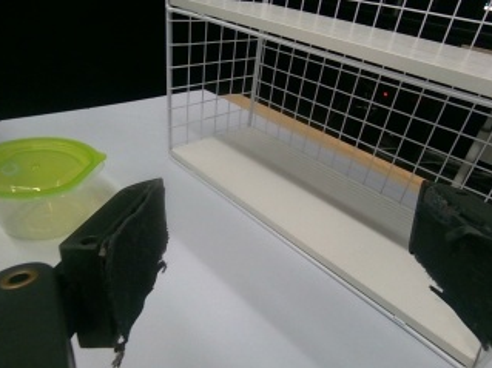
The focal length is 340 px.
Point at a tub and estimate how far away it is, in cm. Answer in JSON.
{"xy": [28, 180], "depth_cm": 29.1}
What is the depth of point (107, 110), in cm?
57.0
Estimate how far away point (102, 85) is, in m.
0.838
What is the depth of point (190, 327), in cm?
25.4
